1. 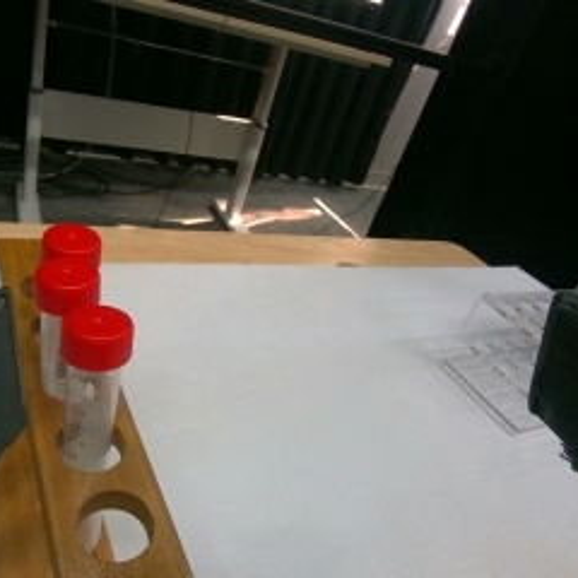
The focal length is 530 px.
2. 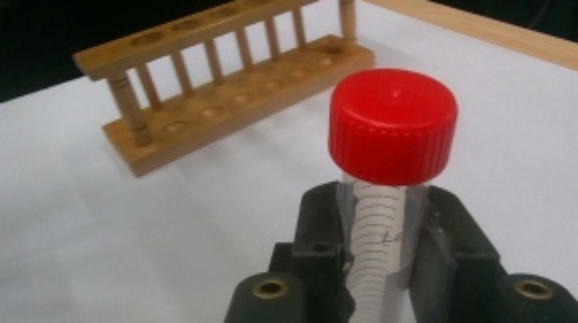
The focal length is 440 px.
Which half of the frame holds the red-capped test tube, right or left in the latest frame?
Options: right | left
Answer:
right
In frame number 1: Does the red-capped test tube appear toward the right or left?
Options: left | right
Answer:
left
